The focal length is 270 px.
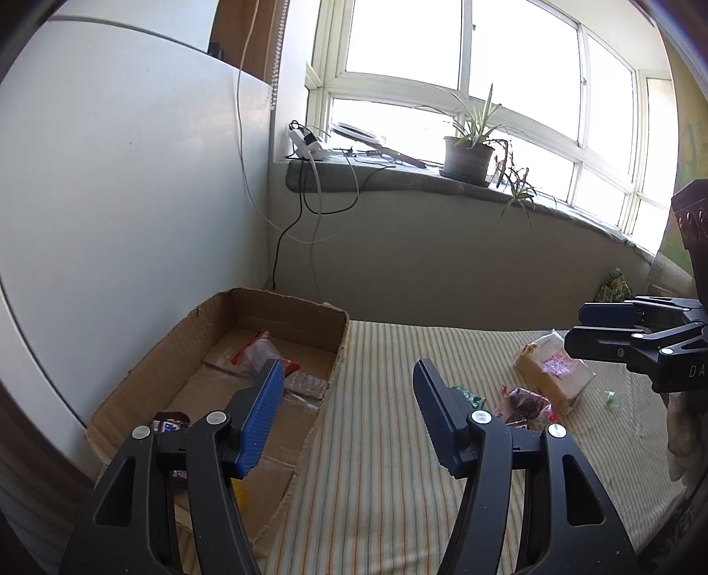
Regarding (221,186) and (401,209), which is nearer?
(221,186)

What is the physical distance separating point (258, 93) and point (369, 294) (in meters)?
0.566

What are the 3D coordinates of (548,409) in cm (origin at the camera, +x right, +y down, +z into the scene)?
(22.0, 12.7, 22.0)

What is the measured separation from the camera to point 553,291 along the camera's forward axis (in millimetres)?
722

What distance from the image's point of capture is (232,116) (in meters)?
0.362

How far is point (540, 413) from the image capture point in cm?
22.1

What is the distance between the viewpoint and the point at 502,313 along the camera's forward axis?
2.485 feet

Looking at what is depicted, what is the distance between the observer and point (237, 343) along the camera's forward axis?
319 mm

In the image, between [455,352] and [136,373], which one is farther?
[455,352]

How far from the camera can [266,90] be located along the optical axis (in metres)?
0.464

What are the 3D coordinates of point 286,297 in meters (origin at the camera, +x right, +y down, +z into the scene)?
(-0.074, 0.005, 0.317)

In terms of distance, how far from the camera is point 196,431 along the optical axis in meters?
0.066

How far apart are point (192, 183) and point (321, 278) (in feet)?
1.438

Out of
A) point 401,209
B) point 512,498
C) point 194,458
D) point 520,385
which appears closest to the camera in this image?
point 194,458

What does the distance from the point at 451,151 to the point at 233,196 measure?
1.786 ft

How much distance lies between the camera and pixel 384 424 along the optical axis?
24.9 centimetres

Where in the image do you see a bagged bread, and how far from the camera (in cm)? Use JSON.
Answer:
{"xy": [553, 369], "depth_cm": 27.2}

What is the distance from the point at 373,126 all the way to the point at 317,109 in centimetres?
29.0

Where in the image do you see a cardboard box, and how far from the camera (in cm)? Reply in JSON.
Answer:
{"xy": [177, 350], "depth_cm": 24.6}
